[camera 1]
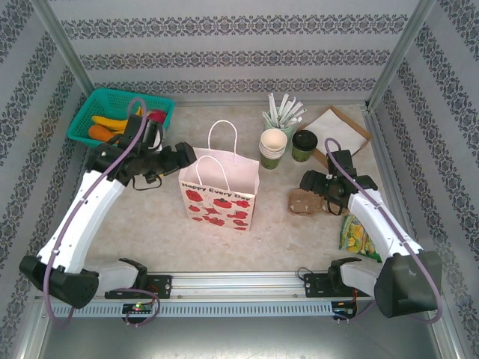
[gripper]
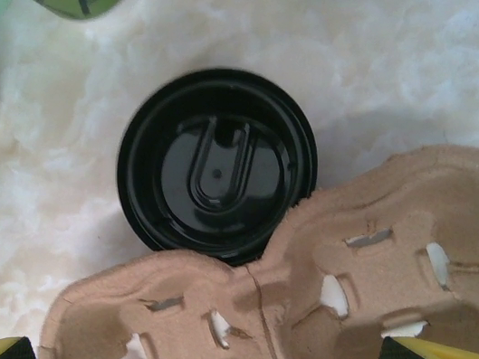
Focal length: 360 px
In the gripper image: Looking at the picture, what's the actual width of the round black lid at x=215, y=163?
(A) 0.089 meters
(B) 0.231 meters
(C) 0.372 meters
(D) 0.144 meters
(A)
